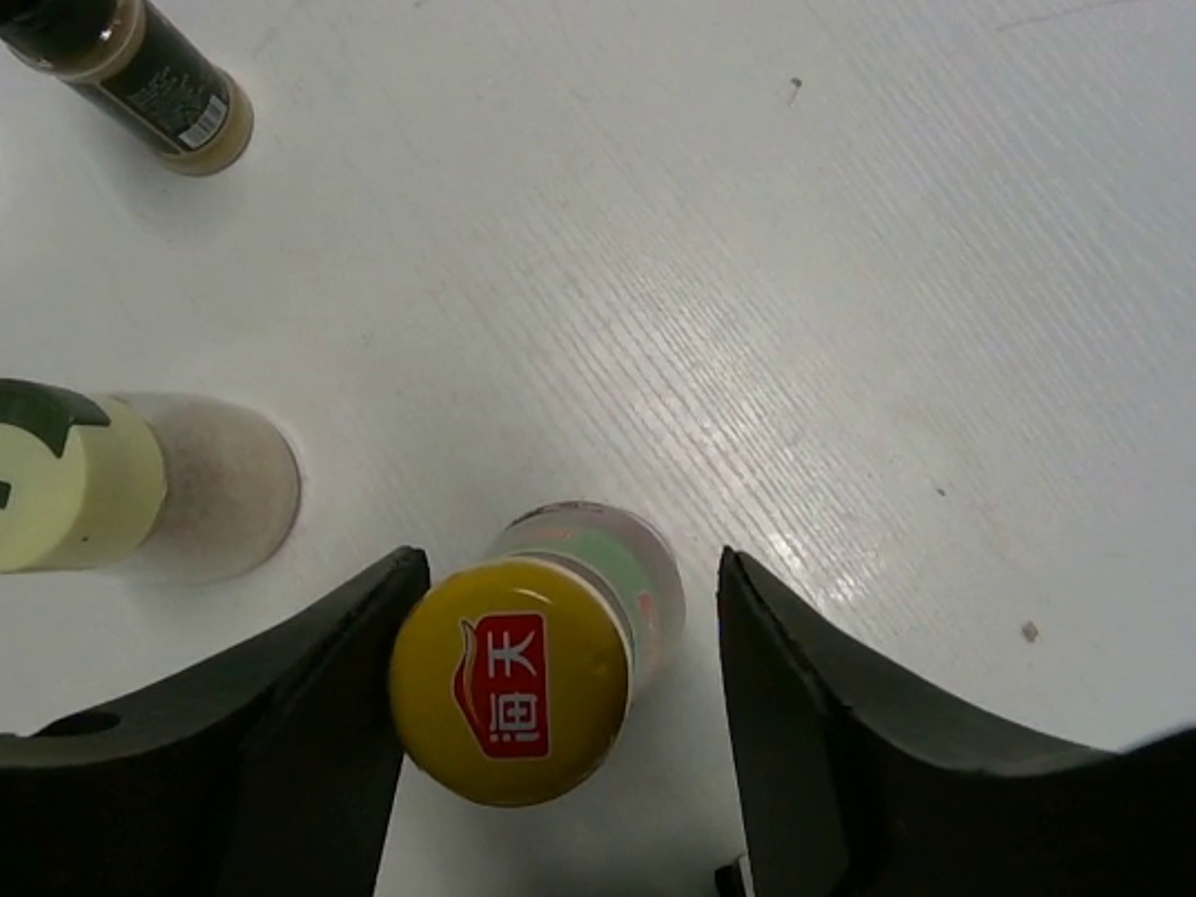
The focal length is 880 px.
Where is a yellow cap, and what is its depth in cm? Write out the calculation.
Location: (32, 477)
Endpoints: (36, 386), (36, 568)
Apparent size = 568 − 386 = 182 px
Real size ≈ 4.4 cm
Distance from the camera = focal length × real size / apparent size = 880 × 4.4 / 182 = 21.3 cm
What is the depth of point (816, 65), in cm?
31.0
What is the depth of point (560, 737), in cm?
11.4
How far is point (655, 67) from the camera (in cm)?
31.3
